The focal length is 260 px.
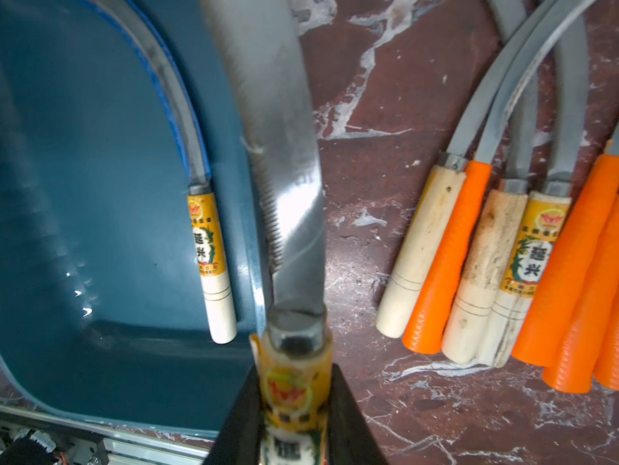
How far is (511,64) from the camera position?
0.530 ft

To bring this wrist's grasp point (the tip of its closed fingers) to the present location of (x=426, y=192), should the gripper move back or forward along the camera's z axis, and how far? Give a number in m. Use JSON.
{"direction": "forward", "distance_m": 0.090}

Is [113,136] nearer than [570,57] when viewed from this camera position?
No

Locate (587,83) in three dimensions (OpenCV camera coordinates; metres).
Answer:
(0.163, -0.082, 0.163)

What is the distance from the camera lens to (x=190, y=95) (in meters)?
0.183

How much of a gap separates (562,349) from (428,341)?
0.311 ft

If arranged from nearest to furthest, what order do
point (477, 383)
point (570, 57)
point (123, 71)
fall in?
point (570, 57), point (123, 71), point (477, 383)

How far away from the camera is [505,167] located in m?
0.190

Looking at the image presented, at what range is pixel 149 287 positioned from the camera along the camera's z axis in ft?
0.821

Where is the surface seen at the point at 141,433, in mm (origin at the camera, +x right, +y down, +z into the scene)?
(-226, 250, 339)

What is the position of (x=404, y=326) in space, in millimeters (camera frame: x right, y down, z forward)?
(74, 69, 213)

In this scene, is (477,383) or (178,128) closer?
(178,128)

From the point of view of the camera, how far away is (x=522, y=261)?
18.9 cm

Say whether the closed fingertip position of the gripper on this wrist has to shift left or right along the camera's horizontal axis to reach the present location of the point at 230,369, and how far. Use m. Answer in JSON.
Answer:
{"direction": "left", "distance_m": 0.070}

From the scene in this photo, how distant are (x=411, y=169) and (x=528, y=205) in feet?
0.256

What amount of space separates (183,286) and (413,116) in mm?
237

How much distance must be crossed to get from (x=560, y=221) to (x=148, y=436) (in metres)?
0.486

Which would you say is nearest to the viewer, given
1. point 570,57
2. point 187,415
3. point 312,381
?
point 312,381

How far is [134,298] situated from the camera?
0.257 meters

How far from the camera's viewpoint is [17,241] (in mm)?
217

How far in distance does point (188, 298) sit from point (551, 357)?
303mm

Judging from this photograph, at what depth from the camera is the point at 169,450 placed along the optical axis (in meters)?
0.344

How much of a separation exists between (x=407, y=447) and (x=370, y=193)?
0.262 meters

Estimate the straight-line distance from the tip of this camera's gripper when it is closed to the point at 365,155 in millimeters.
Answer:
149

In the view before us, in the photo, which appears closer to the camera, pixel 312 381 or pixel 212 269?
pixel 312 381

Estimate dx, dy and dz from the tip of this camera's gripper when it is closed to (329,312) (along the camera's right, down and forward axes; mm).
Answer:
(23, 19, 147)

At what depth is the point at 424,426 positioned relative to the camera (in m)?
0.276
